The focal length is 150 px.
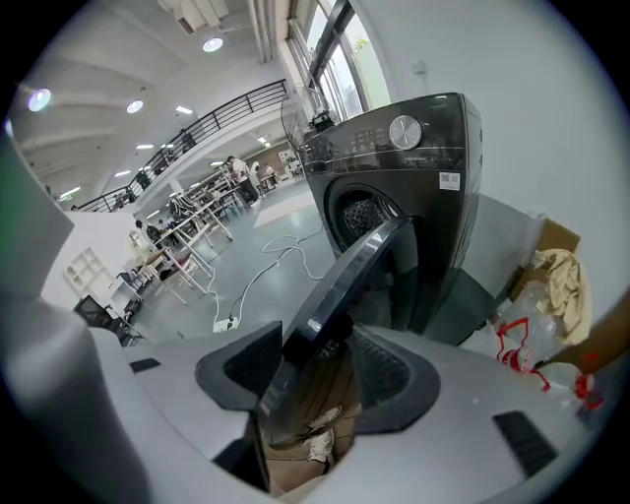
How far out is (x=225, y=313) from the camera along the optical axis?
1109mm

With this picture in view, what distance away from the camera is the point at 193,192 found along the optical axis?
193.55 inches

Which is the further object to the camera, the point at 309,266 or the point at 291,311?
the point at 309,266

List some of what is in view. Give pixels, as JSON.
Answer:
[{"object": "washing machine door", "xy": [359, 271]}]

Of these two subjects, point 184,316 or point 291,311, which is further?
point 184,316

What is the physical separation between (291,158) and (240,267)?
245.27 inches

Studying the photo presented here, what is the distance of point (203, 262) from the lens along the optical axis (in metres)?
1.763

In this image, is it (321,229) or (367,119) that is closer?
(367,119)

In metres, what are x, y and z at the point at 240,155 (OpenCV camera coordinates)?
(-3.525, -4.420, 5.722)

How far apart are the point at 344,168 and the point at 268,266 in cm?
127.3

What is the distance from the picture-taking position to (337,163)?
1.393ft

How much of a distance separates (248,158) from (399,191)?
7.692 m

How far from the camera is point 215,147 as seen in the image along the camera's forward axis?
4043mm

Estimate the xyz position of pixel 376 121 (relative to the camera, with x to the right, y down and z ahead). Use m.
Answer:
(0.125, -0.273, 0.243)

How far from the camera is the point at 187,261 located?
1373 mm

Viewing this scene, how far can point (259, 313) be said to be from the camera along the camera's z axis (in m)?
1.017

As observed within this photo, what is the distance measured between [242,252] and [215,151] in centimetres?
523.0

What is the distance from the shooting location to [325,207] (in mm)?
667
